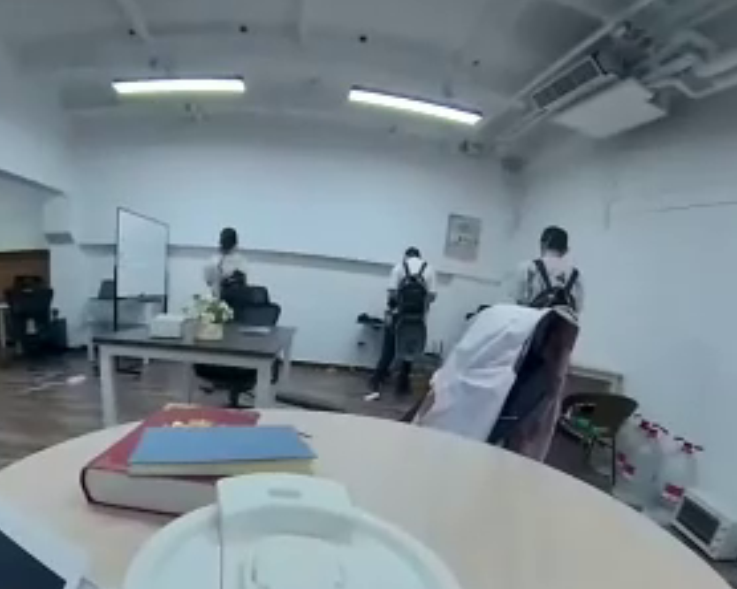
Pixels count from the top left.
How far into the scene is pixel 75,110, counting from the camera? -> 174.7 inches.
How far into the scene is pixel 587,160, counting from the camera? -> 173.2 inches.
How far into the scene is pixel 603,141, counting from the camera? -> 164.6 inches.
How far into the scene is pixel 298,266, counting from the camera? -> 206.1 inches.
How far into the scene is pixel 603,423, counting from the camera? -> 107.6 inches.
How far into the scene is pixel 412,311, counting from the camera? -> 152.0 inches.
